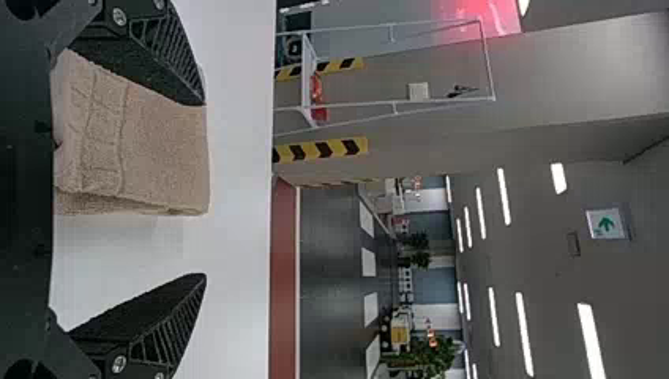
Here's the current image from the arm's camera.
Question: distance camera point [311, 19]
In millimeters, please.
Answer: 2656mm.

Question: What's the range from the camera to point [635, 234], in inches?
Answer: 103.5in.

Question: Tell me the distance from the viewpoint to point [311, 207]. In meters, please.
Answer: 3.759m.

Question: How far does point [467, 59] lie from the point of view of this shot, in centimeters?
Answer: 229.6cm.

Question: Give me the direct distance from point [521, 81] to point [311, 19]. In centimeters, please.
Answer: 159.1cm.

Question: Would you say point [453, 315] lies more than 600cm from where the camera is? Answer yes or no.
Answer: Yes.

